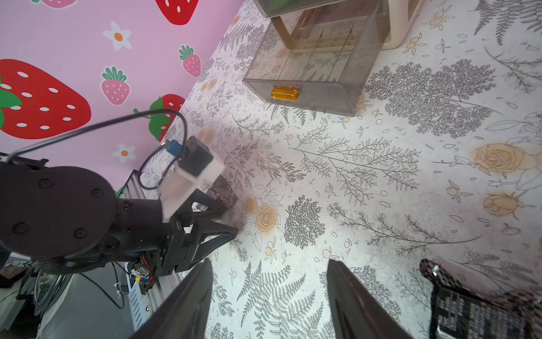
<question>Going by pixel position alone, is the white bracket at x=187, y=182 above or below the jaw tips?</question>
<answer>The white bracket at x=187, y=182 appears above the jaw tips in the picture.</answer>
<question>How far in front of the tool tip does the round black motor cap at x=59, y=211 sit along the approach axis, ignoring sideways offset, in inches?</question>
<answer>It's 2 in.</answer>
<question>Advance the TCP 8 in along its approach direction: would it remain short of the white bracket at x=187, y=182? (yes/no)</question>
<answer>no</answer>
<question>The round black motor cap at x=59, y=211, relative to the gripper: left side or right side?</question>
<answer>Left.</answer>
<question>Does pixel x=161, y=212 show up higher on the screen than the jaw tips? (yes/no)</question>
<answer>Yes.</answer>
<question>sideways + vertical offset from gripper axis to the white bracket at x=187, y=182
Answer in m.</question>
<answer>Go 0.09 m left and 0.03 m down.</answer>
